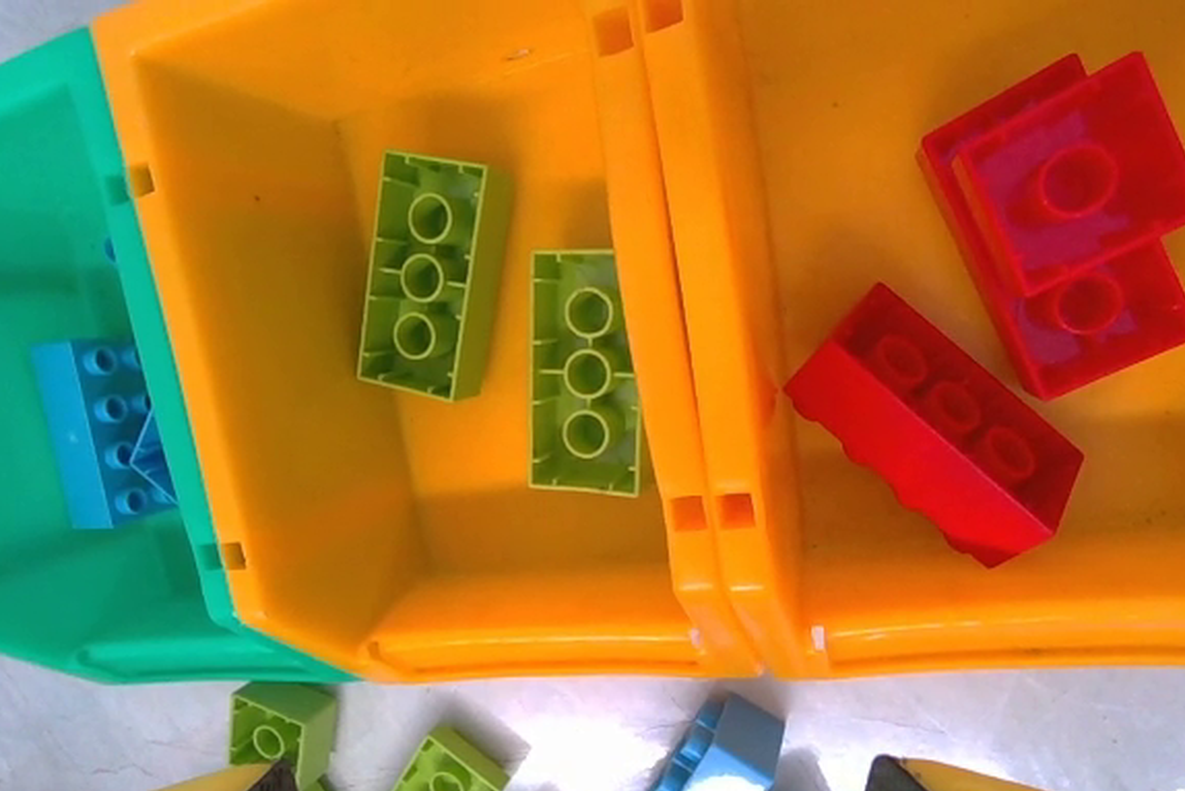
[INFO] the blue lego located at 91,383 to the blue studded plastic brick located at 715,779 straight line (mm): 234
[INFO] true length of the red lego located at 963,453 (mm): 63
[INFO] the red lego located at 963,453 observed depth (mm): 174
